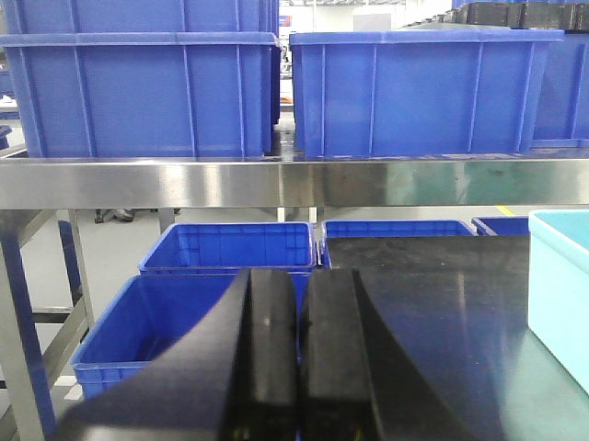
Looking at this photo, what's the depth of the spot at column 554, row 172?
approx. 22.3 inches
Looking at this photo, what's the depth of the spot at column 57, row 51?
approx. 22.7 inches
Looking at this photo, what's the depth of the spot at column 214, row 154?
approx. 24.3 inches
Looking at this photo, what's the depth of the spot at column 485, row 135?
approx. 24.5 inches
Looking at this photo, what's the depth of the spot at column 303, row 319?
approx. 3.9 inches
